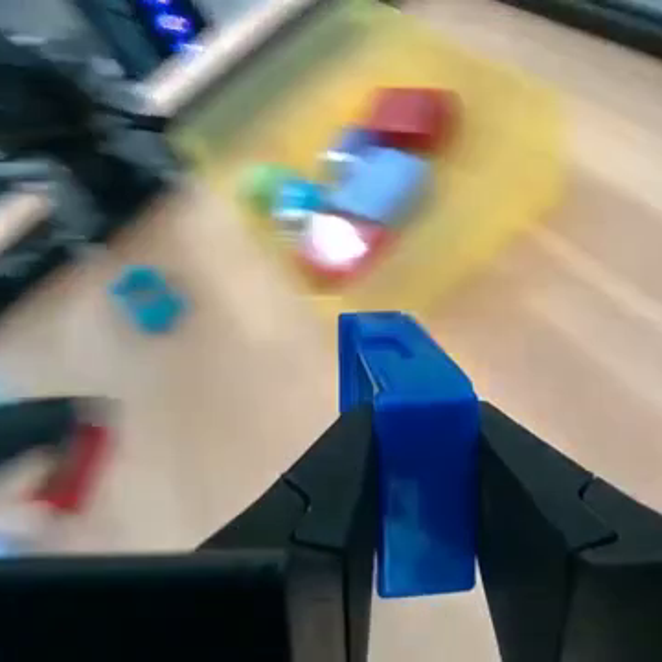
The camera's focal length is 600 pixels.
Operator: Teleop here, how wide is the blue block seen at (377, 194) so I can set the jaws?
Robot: 53 millimetres.
